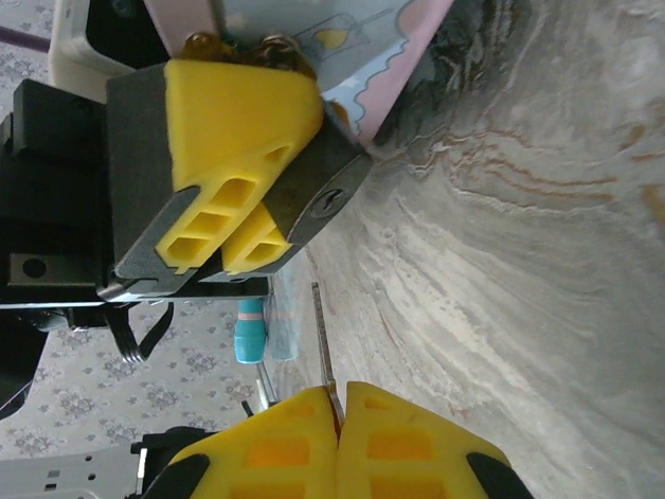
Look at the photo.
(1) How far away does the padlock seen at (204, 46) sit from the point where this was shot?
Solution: The camera is 10.1 cm from the padlock seen at (204, 46).
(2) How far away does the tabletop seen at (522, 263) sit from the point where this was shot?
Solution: The camera is 10.8 cm from the tabletop seen at (522, 263).
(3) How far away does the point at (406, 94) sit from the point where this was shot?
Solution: The camera is 17.2 cm from the point at (406, 94).
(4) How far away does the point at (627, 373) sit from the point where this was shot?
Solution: The camera is 8.1 cm from the point at (627, 373).
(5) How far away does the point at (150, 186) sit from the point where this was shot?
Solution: The camera is 9.4 cm from the point at (150, 186).
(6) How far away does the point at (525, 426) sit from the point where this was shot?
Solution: The camera is 10.7 cm from the point at (525, 426).
